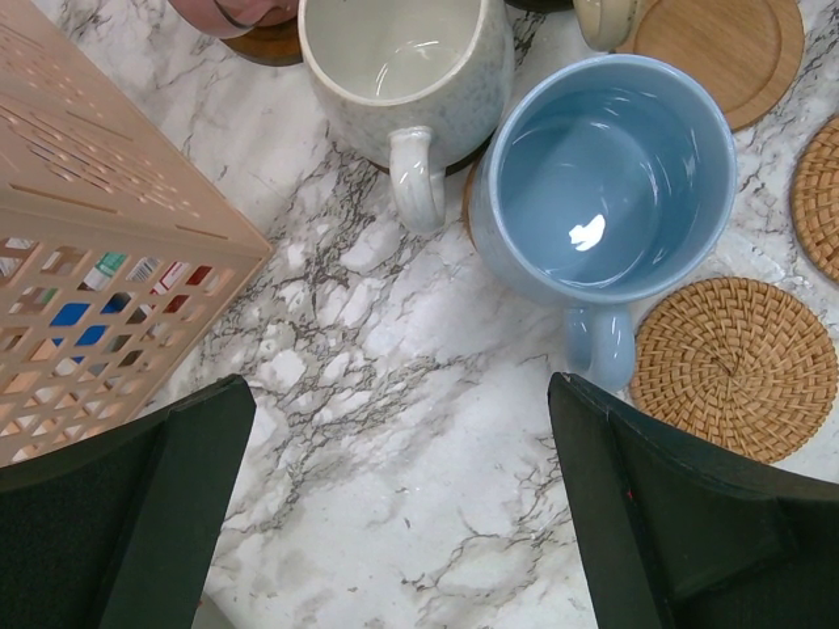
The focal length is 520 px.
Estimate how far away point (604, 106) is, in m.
0.23
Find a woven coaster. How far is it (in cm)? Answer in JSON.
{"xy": [734, 367], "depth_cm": 26.0}
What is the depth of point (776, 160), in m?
0.26
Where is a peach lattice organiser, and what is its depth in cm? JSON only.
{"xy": [92, 223], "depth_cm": 18.5}
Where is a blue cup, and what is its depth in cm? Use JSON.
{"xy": [606, 184], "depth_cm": 26.3}
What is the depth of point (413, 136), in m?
0.21
